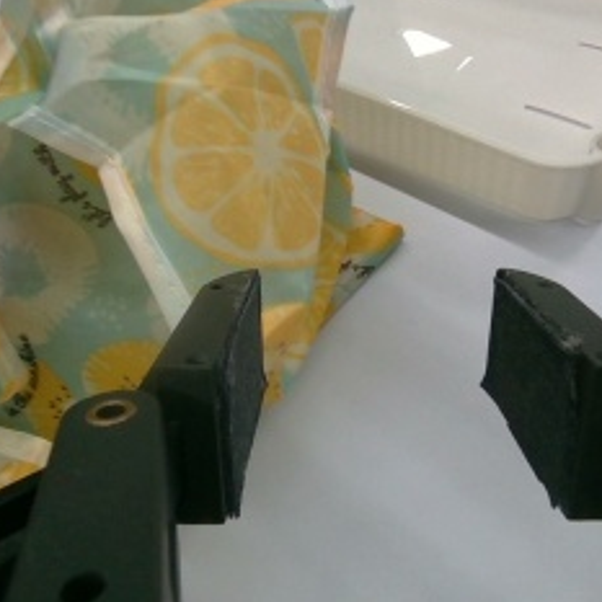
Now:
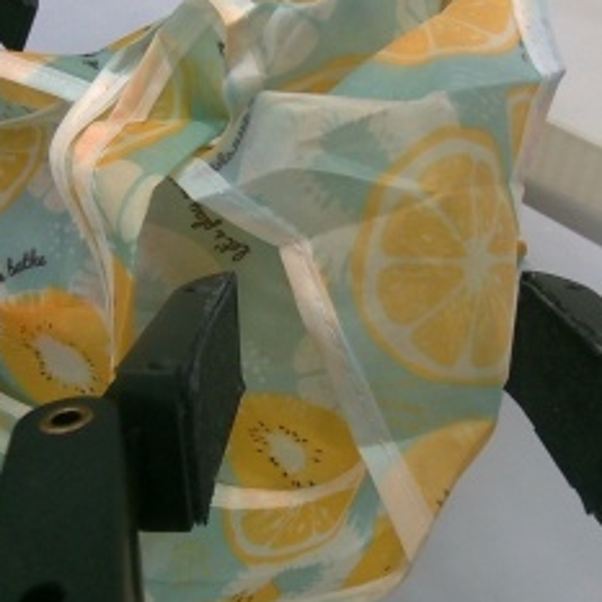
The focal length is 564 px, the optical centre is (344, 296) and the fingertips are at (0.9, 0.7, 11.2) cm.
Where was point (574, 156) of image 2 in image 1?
[438, 143]
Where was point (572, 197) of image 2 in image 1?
[444, 182]
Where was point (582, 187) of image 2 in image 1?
[450, 171]
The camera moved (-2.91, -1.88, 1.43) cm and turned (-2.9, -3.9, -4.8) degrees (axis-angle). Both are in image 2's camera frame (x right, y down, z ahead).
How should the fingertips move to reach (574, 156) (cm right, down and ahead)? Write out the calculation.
Same point in image 1: (438, 143)
Lens distortion: small
Without the rotation = (438, 143) rotated by (2.9, 3.9, 4.8) degrees = (494, 120)
Disparity in x = 494 - 574 = -80 px
Pixels from centre = 494 - 344 = 150 px
Depth = (focal length · move right - pixels from centre · move ahead) / disparity = (564 · (-2.91) - 150 · 1.43) / (-80) = (-1641.24 - 214.5) / (-80) = -1855.74 / (-80) = 23.2 cm
Right of the camera = (x - centre x) · depth / focal length = (574 - 344) · 23.2 / 564 = 9.5 cm
Down from the camera = (y - centre y) · depth / focal length = (156 - 296) · 23.2 / 564 = -5.8 cm
From the fingertips = (right, down, depth) - fingertips = (9.5, -5.8, 23.2) - (0.9, 0.7, 11.2) = (8.6, -6.5, 12.0) cm
Would closing now pinch that exact spot? no
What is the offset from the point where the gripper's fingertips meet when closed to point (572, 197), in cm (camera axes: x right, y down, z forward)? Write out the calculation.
Same point in image 1: (444, 182)
Lens distortion: small
Without the rotation = (444, 182) rotated by (2.9, 3.9, 4.8) degrees = (496, 161)
Disparity in x = 496 - 572 = -76 px
Pixels from centre = 496 - 344 = 152 px
Depth = (focal length · move right - pixels from centre · move ahead) / disparity = (564 · (-2.91) - 152 · 1.43) / (-76) = (-1641.24 - 217.36) / (-76) = -1858.6 / (-76) = 24.5 cm
Right of the camera = (x - centre x) · depth / focal length = (572 - 344) · 24.5 / 564 = 9.9 cm
Down from the camera = (y - centre y) · depth / focal length = (197 - 296) · 24.5 / 564 = -4.3 cm
From the fingertips = (right, down, depth) - fingertips = (9.9, -4.3, 24.5) - (0.9, 0.7, 11.2) = (9.0, -5.0, 13.3) cm
Would closing now pinch that exact spot? no
